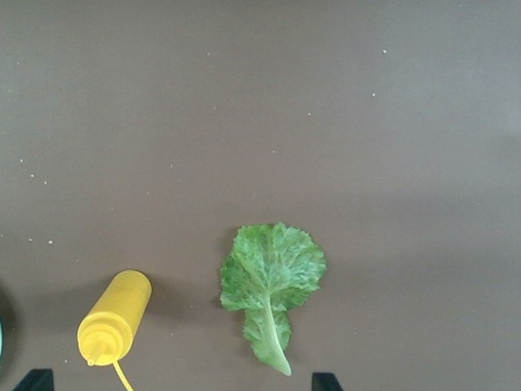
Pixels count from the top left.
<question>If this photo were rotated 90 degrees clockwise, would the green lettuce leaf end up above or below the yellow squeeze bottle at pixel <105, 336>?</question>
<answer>Below.</answer>
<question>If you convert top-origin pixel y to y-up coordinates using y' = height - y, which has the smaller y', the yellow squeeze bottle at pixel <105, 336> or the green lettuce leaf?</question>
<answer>The yellow squeeze bottle.</answer>
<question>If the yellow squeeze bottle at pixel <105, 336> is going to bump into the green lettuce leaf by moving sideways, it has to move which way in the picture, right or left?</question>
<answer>Right.</answer>
